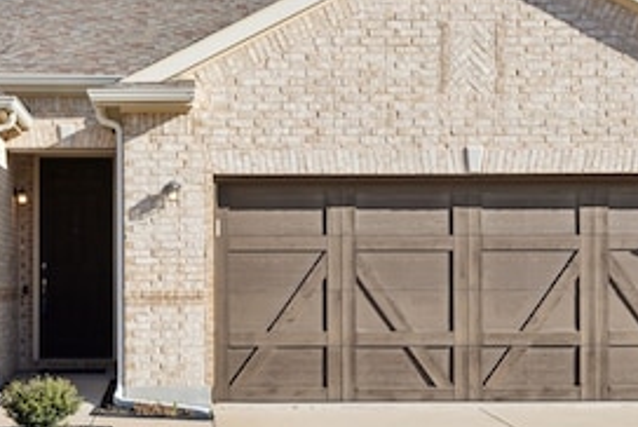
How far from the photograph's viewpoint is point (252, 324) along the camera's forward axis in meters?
11.4

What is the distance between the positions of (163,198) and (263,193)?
1.12 meters

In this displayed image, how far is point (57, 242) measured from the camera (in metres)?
13.4

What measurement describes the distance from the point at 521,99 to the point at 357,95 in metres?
1.71

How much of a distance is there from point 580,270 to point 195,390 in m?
4.26

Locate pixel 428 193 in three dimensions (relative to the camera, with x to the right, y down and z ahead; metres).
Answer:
(1.13, -0.21, 11.79)

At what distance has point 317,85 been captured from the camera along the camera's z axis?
37.4 ft

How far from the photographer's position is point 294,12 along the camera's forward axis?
37.0 ft

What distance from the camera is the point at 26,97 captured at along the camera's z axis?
1228 cm

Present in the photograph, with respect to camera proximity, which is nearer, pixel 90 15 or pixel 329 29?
pixel 329 29

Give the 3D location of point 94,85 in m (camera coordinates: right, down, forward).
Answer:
(-2.52, -1.44, 12.10)

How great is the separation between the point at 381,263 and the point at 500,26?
2746mm

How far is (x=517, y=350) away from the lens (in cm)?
1187

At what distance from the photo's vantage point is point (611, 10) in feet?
38.8

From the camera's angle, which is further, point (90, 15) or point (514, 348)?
point (90, 15)

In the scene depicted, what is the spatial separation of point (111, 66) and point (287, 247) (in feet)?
10.3

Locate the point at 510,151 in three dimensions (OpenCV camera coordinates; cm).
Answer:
(195, -64, 1166)

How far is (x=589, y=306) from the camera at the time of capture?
11977 mm

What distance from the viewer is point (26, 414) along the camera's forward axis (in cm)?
870

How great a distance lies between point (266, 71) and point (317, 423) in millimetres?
3598
